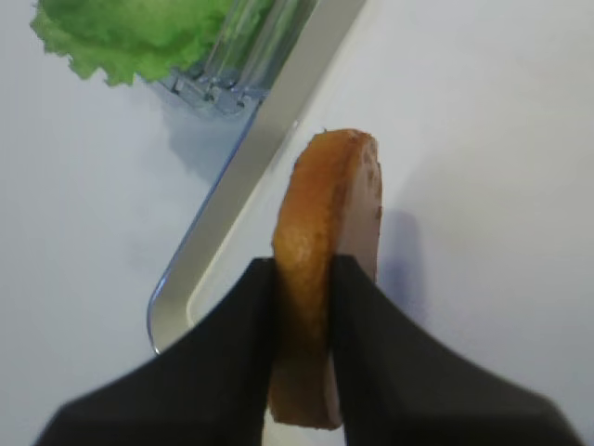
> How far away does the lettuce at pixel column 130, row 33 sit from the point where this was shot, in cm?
The lettuce at pixel column 130, row 33 sits about 19.9 centimetres away.
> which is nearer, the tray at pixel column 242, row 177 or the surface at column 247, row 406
Going with the surface at column 247, row 406.
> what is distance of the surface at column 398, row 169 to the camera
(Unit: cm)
Depth: 22.7 centimetres.
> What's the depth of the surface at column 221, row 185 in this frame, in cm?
It's 25.6 centimetres away.
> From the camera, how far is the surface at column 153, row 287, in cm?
Close to 32.0 centimetres.
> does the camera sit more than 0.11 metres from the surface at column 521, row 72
Yep.
